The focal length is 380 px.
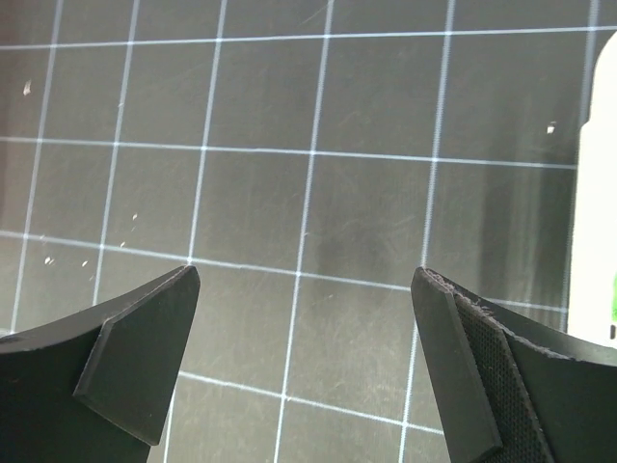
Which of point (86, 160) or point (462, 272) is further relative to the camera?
point (86, 160)

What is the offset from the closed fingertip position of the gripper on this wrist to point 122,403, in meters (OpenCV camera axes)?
(-0.043, 0.024, -0.059)

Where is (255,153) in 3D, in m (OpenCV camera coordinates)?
(-0.050, -0.072, 0.350)

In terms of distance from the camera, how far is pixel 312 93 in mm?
339

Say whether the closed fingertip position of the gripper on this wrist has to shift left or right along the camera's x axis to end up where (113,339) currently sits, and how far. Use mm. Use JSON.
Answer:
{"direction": "left", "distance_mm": 42}

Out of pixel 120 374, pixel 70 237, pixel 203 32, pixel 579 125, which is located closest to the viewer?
pixel 120 374

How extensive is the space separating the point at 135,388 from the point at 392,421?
263 mm

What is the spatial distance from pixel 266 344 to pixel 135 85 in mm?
295

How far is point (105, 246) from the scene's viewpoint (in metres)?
0.387

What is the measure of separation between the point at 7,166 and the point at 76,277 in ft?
0.532

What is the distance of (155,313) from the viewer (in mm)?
108

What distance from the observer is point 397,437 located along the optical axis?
30.4 cm

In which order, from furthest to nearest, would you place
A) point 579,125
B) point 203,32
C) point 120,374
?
point 203,32 > point 579,125 > point 120,374

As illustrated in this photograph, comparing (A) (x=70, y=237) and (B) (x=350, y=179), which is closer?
(B) (x=350, y=179)

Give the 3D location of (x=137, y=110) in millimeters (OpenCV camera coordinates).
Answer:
(-178, -124, 387)

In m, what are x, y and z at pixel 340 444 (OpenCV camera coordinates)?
(0.026, 0.179, 0.315)

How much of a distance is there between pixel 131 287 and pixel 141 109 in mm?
182

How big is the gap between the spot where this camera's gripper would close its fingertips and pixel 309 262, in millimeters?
182

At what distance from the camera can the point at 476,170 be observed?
0.301m

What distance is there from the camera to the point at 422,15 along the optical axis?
319mm

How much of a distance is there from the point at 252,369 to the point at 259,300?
63 mm

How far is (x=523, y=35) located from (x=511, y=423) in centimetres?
32.1

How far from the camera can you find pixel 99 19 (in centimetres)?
40.7

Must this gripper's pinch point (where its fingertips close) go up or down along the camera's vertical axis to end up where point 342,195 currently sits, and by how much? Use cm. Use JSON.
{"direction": "up", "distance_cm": 4.9}

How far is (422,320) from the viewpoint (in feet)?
0.458

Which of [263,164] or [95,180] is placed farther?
[95,180]

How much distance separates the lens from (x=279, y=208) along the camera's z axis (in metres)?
0.341
